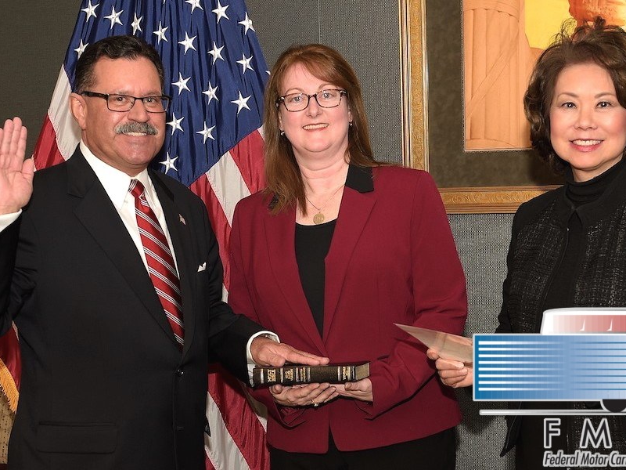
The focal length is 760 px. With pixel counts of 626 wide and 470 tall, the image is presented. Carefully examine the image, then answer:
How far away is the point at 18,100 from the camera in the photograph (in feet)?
15.0

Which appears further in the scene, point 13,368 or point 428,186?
point 13,368

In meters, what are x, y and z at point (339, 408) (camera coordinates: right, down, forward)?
(0.09, 0.59, 2.58)

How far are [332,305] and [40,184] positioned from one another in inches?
41.3

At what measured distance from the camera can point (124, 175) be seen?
265 cm

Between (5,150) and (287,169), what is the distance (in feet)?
3.36

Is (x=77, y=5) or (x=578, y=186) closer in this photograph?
(x=578, y=186)

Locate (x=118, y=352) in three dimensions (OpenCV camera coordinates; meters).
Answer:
(-0.62, 0.37, 2.43)

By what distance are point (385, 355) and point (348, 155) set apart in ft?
2.51

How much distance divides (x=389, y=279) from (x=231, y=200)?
1.45 m

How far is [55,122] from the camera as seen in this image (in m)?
3.89

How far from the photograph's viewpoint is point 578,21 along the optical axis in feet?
11.6

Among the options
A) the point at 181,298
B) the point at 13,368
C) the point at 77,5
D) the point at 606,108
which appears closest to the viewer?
the point at 606,108

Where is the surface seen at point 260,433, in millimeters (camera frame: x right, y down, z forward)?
(-267, 1004, 3850)

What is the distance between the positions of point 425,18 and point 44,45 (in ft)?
7.41

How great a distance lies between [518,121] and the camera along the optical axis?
12.1 feet

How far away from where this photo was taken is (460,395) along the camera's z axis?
384cm

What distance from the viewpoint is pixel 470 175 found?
12.4 ft

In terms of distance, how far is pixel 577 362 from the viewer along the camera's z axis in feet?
6.06

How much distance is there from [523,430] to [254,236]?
1.15 meters

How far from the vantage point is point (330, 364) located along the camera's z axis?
2.51 meters

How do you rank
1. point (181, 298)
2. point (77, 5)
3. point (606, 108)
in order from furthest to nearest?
point (77, 5) > point (181, 298) > point (606, 108)

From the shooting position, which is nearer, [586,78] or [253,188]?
[586,78]
